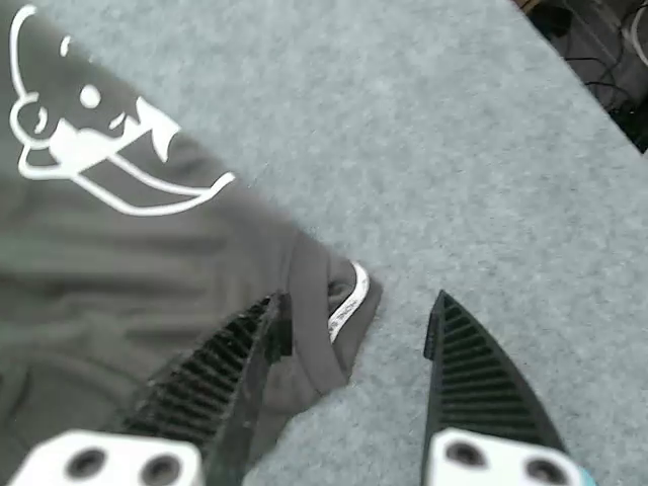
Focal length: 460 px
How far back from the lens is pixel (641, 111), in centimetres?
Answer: 120.2 cm.
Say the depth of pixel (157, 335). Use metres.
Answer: 0.241 m.
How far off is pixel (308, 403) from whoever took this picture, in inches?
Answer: 10.0 in.
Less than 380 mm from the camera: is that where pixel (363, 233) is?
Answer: Yes.
